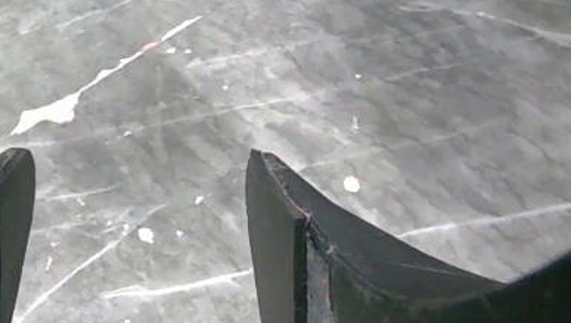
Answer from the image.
Work out how far pixel (399, 307) is from the camera's viewpoint.
=> It's roughly 2 in from the lens.
please estimate depth for pixel (455, 155)
=> I'd estimate 12 in.
What's the distance between pixel (455, 155) and pixel (36, 46)?
=> Somewhere around 9 in.
